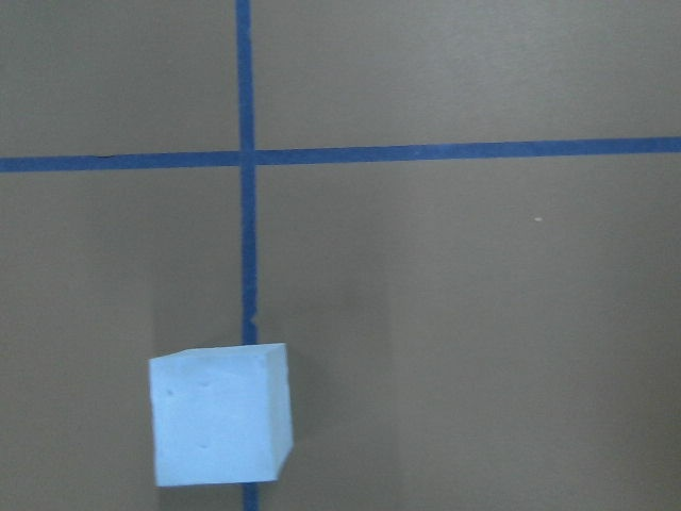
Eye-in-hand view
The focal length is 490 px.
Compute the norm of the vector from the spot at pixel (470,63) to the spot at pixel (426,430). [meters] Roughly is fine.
0.23
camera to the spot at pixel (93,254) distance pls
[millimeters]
313
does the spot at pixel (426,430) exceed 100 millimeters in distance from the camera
yes
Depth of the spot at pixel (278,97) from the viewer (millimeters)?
317
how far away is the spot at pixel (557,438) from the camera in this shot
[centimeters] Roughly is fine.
29
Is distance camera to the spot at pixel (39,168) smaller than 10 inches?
no
